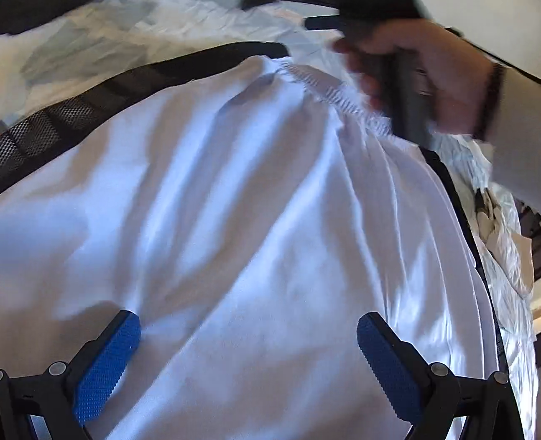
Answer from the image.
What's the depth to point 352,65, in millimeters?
142

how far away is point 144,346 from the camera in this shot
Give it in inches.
3.7

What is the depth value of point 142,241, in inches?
4.5

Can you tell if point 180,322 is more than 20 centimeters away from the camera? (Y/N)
N

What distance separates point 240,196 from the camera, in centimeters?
14.6

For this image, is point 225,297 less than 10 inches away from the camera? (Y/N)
Y

